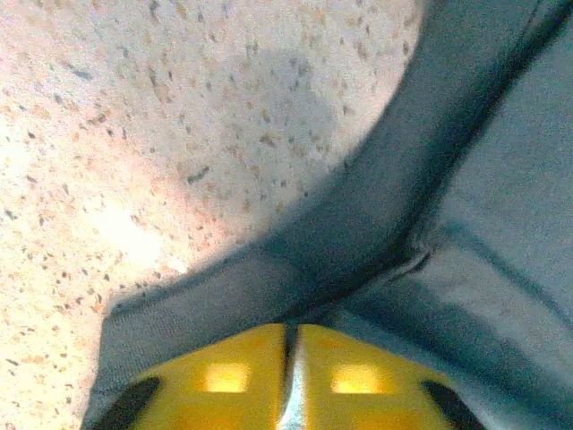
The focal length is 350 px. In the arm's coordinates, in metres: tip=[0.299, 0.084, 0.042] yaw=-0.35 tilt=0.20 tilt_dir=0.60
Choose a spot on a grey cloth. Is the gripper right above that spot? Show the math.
Grey cloth: pixel (351, 239)
Spot straight below the gripper: (282, 292)
Gap right in the image ~ 0.023 m
Gap up in the image ~ 0.018 m
Image right, in the arm's axes = (cos(yaw), sin(yaw)) = (cos(-0.35), sin(-0.35)) = (0.939, -0.343)
Image up, in the arm's axes = (-sin(yaw), cos(yaw)) = (0.343, 0.939)
Move = gap right * image right + gap up * image up = 0.023 * (0.939, -0.343) + 0.018 * (0.343, 0.939) = (0.028, 0.009) m
Target = tip + move = (0.299, 0.084) + (0.028, 0.009) = (0.327, 0.093) m
Distance to move = sqrt(0.028**2 + 0.009**2) = 0.029 m
Lined up (within 0.02 m)? 0.029 >= 0.02, so no
